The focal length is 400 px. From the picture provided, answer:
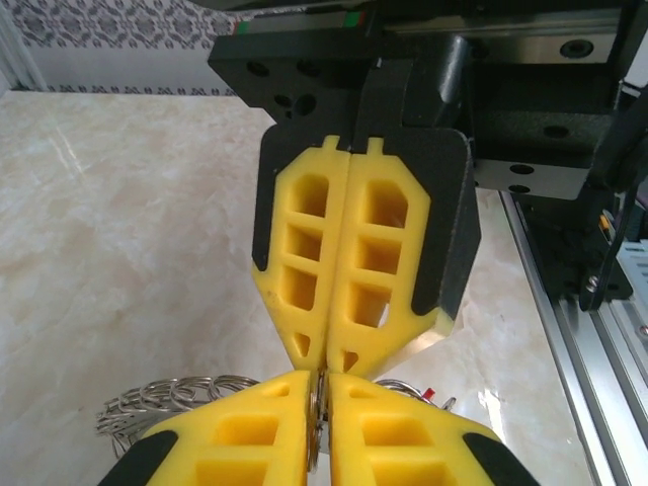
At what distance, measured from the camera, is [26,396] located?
0.296 meters

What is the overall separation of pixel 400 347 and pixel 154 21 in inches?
26.84

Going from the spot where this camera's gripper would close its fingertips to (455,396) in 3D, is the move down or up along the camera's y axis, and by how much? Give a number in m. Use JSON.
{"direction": "down", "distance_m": 0.076}

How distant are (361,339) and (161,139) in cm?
50.7

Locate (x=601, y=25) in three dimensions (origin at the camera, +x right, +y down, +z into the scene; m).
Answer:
(0.055, -0.043, 0.077)

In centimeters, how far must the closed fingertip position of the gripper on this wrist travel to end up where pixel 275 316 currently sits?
2.3

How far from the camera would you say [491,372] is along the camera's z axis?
302 millimetres

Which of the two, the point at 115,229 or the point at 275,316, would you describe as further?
the point at 115,229

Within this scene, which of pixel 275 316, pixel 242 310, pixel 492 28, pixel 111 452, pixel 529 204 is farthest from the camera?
pixel 529 204

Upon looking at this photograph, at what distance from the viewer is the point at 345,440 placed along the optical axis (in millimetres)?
62

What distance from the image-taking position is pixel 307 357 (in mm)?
102

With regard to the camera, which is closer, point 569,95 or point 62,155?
point 569,95

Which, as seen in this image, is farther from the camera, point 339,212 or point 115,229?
point 115,229

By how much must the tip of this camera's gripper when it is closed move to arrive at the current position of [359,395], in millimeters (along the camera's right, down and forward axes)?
(8, -4, -14)

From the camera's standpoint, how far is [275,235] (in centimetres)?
10.3

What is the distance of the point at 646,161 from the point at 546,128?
26.2cm

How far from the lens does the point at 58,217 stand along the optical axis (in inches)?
16.76

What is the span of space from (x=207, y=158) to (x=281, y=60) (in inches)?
16.31

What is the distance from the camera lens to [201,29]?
60.4 centimetres

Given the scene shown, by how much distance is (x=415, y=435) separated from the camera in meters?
0.070

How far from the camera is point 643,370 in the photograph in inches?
11.79

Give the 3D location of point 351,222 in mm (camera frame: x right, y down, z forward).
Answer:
(8, -6, 93)

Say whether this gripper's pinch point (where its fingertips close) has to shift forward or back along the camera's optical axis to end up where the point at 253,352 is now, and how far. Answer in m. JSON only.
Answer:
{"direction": "forward", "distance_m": 0.223}

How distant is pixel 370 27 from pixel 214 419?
89 mm

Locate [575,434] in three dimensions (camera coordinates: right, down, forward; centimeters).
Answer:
(17.8, 13.0, 27.1)

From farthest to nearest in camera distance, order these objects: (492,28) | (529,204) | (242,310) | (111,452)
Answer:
(529,204) > (242,310) > (111,452) > (492,28)

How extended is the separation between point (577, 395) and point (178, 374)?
299 millimetres
